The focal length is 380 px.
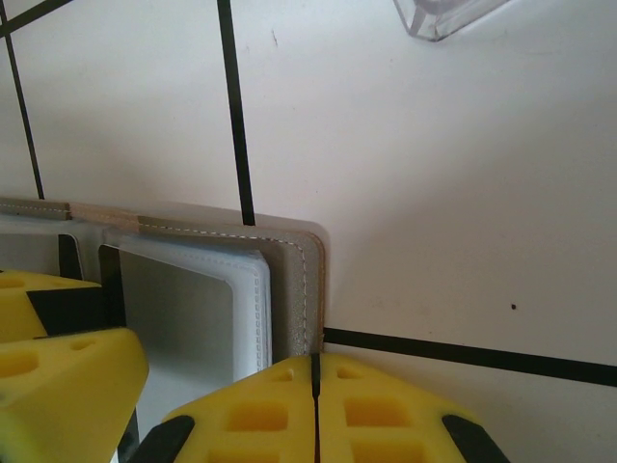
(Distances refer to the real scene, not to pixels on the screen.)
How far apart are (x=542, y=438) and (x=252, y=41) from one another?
0.104 meters

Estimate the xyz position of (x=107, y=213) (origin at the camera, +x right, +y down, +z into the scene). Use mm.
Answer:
(-66, -7, 125)

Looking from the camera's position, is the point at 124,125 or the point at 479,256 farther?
the point at 124,125

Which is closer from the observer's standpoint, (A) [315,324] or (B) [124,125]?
(A) [315,324]

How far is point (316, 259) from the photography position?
3.51 inches

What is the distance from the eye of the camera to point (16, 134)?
14.6 centimetres

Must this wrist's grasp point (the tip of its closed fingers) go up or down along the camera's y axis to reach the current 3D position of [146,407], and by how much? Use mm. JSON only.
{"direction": "down", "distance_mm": 21}

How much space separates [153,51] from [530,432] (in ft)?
0.418

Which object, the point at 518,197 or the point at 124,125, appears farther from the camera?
the point at 124,125

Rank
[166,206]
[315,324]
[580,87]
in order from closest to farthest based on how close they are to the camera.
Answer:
[580,87] < [315,324] < [166,206]

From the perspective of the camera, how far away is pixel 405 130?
7.5 cm

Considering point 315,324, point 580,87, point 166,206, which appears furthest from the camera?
point 166,206

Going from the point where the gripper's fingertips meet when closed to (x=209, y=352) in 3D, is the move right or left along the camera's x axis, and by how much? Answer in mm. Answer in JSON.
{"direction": "left", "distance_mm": 28}

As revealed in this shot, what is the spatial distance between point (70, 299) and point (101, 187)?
37mm

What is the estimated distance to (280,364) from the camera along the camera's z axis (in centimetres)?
8.3

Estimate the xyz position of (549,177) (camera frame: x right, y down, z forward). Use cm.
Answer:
(4.2, -1.0, 6.5)

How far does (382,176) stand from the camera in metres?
0.079

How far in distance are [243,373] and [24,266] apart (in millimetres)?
102

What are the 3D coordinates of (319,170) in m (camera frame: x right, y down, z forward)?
(0.003, -0.015, 0.086)

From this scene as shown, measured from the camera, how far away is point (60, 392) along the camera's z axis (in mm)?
75

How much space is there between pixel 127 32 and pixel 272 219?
0.069 metres

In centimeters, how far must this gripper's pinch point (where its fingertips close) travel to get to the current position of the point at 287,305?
1.9

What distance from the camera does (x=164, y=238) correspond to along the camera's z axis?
10.6 cm

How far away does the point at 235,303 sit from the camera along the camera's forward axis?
9.2 centimetres

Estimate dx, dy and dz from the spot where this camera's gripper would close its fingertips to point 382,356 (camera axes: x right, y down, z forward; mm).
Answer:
(15, -7, -6)

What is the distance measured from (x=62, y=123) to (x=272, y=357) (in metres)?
0.108

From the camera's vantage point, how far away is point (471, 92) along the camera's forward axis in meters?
0.068
